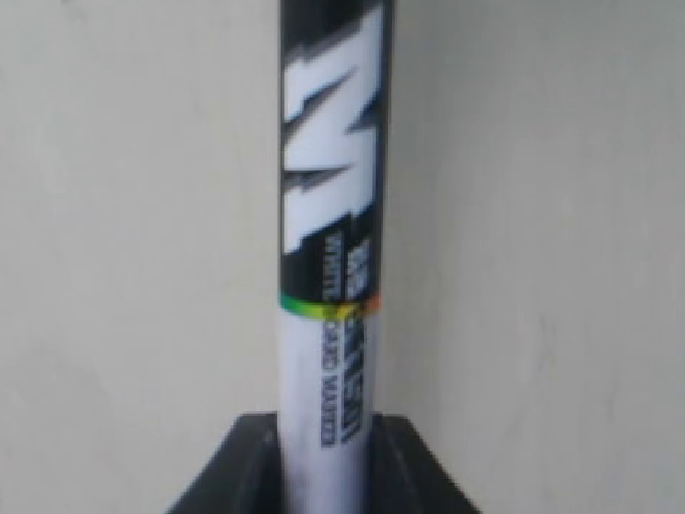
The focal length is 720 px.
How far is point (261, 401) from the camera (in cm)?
14.6
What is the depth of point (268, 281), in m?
0.136
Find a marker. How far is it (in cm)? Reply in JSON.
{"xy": [335, 3], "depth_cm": 8.2}
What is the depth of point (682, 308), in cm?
13.1
